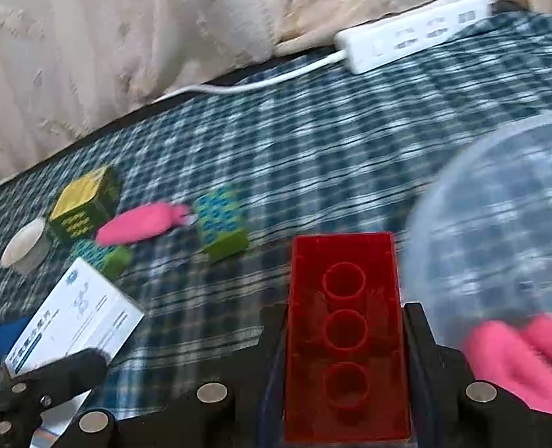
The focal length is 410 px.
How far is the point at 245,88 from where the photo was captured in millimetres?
440

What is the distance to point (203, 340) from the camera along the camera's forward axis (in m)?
0.224

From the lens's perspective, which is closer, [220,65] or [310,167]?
[310,167]

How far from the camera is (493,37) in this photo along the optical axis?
14.54 inches

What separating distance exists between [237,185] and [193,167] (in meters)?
0.072

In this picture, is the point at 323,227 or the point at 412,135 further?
the point at 412,135

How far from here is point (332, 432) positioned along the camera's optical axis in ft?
0.308

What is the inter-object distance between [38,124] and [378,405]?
66.0 cm

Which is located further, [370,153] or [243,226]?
[370,153]

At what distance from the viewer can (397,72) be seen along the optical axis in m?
0.376

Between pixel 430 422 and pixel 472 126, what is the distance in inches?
10.16

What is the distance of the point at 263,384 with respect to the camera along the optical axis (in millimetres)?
84

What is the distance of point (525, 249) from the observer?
18.3 centimetres

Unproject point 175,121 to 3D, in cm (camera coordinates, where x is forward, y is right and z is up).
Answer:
(48.5, -12.8, 12.5)

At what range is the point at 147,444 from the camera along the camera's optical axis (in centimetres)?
7.0

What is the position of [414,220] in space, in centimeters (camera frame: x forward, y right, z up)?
(18.6, 6.6, 0.1)

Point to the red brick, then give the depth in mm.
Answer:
(346,336), 108 mm

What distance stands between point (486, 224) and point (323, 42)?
325 millimetres
